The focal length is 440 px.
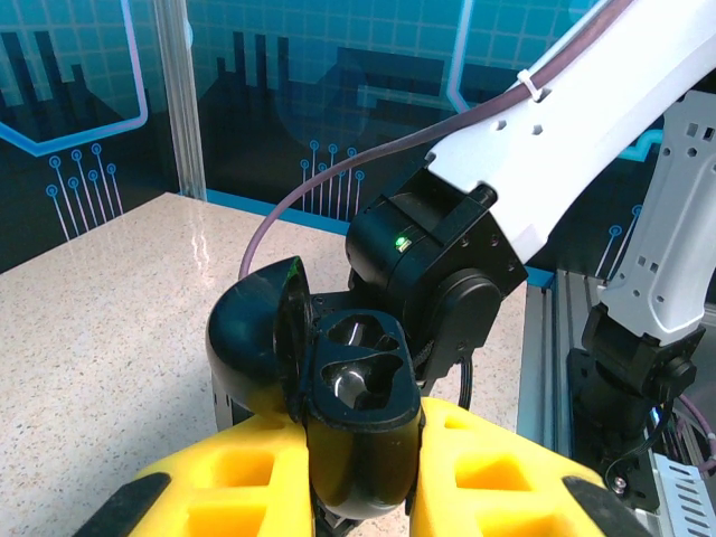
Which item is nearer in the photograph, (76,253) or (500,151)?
(500,151)

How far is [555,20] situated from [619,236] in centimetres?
32.9

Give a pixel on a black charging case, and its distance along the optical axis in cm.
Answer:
[355,385], 8.8 cm

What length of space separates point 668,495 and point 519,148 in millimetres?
393

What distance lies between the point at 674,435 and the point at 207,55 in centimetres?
88.6

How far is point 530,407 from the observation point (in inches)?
19.13

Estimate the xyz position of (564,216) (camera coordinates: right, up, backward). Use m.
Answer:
(0.327, 0.081, -0.686)

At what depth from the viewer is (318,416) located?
75mm

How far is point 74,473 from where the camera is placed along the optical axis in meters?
0.37

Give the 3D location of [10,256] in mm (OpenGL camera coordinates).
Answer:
(-496, 16, -615)

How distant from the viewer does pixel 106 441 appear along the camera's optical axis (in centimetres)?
40.2

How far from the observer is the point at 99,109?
0.69 m

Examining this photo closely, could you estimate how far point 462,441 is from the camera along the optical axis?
0.246ft

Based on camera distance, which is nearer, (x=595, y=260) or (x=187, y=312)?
(x=187, y=312)

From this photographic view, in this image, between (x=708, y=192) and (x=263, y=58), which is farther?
(x=263, y=58)

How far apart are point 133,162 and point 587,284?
2.654 ft

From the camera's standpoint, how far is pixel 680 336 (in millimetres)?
357

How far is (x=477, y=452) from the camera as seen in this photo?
73mm
